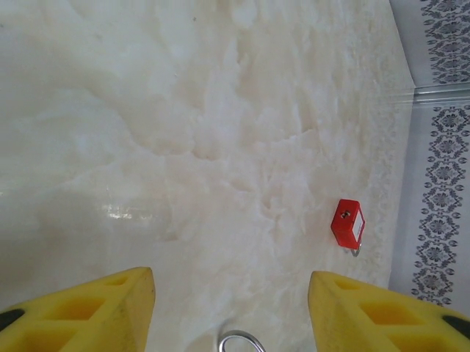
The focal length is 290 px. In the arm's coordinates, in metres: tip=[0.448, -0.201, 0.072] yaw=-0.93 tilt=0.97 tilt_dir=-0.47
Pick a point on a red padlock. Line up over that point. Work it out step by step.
Red padlock: at (348, 224)
Going straight down, the gripper lands at: (133, 249)
Gap right in the image ~ 0.241 m
Gap up in the image ~ -0.029 m (measured parallel to the ground, though from here the point appears above the landing spot)
Image right, in the arm's axes = (cos(yaw), sin(yaw)) = (cos(-0.93), sin(-0.93)) = (0.598, -0.802)
Image up, in the arm's axes = (-sin(yaw), cos(yaw)) = (0.802, 0.598)
Move = gap right * image right + gap up * image up = 0.241 * (0.598, -0.802) + (-0.029) * (0.802, 0.598) = (0.121, -0.211) m
Target = tip + move = (0.448, -0.201) + (0.121, -0.211) = (0.569, -0.412) m
Length of the move = sqrt(0.121**2 + (-0.211)**2) = 0.243 m
Already lined up (within 0.02 m)? 0.243 >= 0.02, so no
